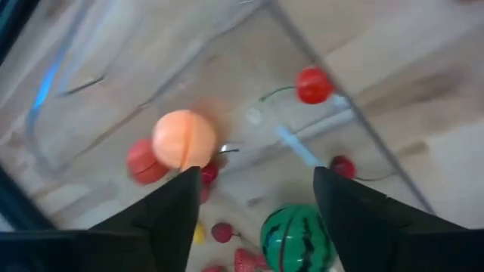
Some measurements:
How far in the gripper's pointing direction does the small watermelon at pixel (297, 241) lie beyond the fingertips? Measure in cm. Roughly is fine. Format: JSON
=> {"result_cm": 5}
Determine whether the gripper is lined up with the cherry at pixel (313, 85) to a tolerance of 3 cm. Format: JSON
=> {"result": false}
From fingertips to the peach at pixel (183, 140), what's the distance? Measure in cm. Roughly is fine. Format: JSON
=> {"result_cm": 10}
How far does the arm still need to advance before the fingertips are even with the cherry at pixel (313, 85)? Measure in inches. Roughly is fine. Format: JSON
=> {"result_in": 3}
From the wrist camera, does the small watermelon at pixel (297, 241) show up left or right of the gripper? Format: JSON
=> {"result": "right"}
